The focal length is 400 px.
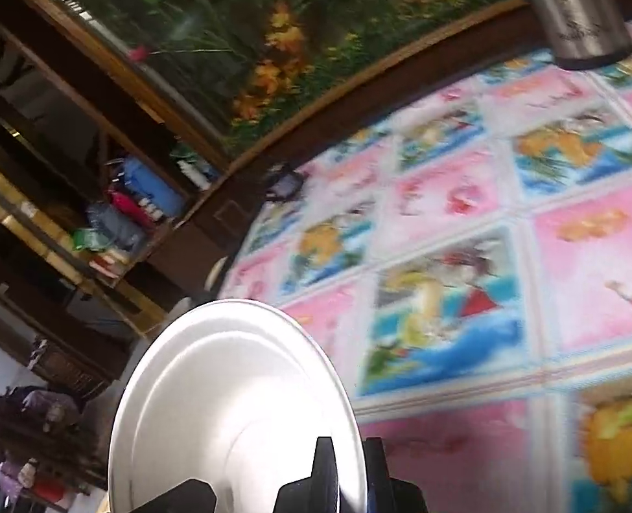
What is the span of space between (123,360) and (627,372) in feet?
13.93

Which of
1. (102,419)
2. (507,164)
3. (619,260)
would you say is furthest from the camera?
(102,419)

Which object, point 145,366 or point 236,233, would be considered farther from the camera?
point 236,233

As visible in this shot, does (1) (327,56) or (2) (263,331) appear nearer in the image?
(2) (263,331)

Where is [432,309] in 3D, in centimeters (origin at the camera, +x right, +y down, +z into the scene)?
(8.6, 3.8, 28.5)

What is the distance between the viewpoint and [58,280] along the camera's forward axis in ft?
12.79

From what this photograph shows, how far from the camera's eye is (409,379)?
0.828 ft

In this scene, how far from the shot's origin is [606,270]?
20.4 cm

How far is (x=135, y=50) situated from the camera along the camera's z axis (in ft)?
4.47

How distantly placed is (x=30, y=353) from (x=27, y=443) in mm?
3592

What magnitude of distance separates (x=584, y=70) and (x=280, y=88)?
116.2cm

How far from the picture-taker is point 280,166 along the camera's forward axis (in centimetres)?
67.3

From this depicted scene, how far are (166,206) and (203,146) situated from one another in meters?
0.39

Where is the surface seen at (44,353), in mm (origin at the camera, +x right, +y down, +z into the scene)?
(-2927, 844, 3463)

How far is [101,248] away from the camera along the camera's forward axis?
1923mm

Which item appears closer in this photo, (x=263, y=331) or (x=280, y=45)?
(x=263, y=331)

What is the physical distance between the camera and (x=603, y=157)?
270 millimetres

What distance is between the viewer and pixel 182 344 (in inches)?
6.25

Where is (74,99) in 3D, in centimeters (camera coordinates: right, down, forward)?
(-105.3, -75.4, 143.6)

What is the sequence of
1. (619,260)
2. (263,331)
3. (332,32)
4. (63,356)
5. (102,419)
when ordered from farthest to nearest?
(63,356) → (102,419) → (332,32) → (619,260) → (263,331)

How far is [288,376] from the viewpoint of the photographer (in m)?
0.15

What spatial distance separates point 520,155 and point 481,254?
0.14 metres

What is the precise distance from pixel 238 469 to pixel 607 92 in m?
0.48
